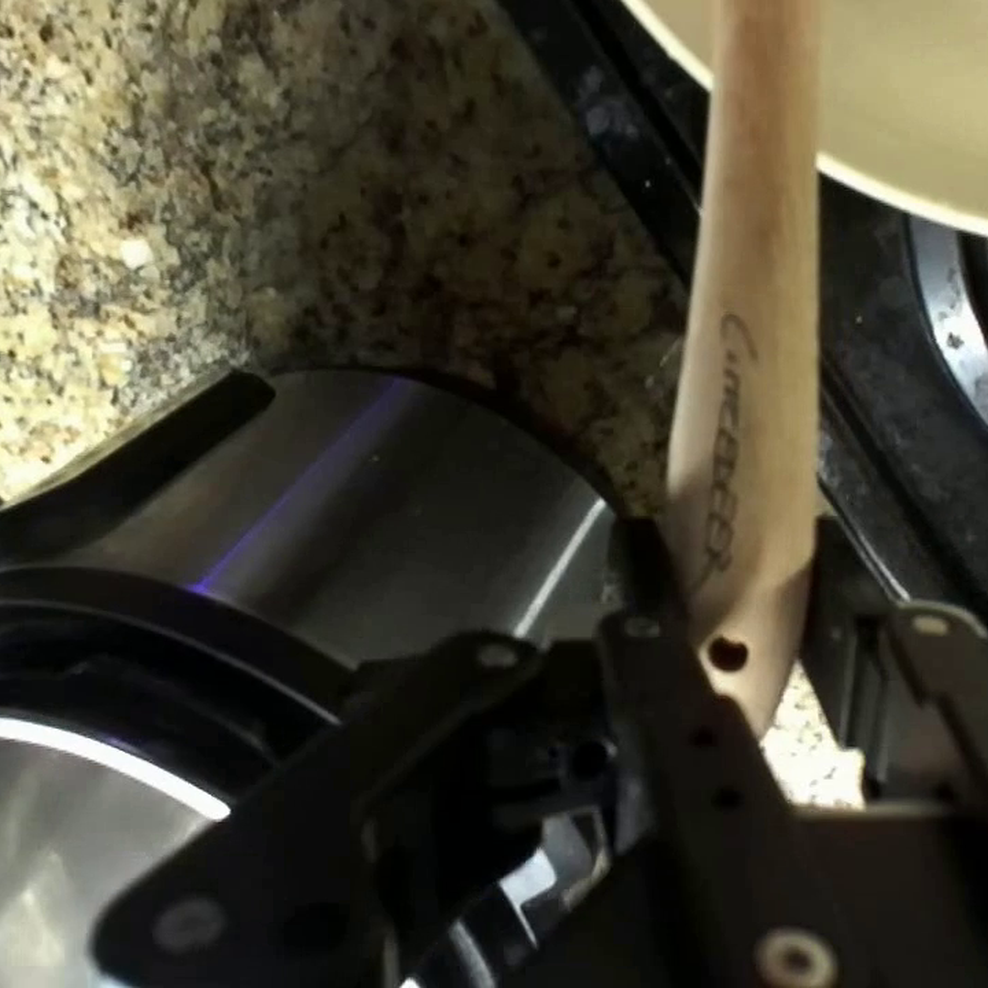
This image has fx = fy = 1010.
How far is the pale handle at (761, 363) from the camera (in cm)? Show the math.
Actual size ≈ 2.1 cm
Edge pixels: (683, 358), (817, 368)
Size in the image = √((817 − 683)² + (368 − 358)²) = 134 px
Distance = focal length × actual size ÷ size in the image = 1010 × 2.1 ÷ 134 = 15.8 cm
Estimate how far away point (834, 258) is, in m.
0.284
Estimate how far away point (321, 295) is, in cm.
40.8
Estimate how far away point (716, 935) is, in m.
0.071
